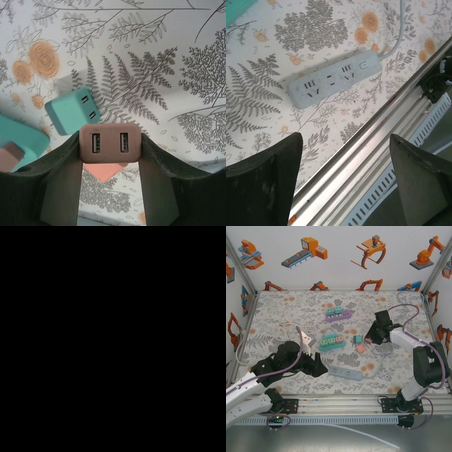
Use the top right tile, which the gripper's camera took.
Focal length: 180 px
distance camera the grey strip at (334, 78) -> Roughly 29.6 cm from the viewpoint.
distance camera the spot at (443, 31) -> Roughly 47.4 cm from the viewpoint.
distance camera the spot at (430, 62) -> Roughly 44.5 cm from the viewpoint.
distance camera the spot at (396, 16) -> Roughly 39.9 cm from the viewpoint.
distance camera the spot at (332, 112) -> Roughly 32.4 cm from the viewpoint.
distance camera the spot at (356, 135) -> Roughly 34.6 cm from the viewpoint.
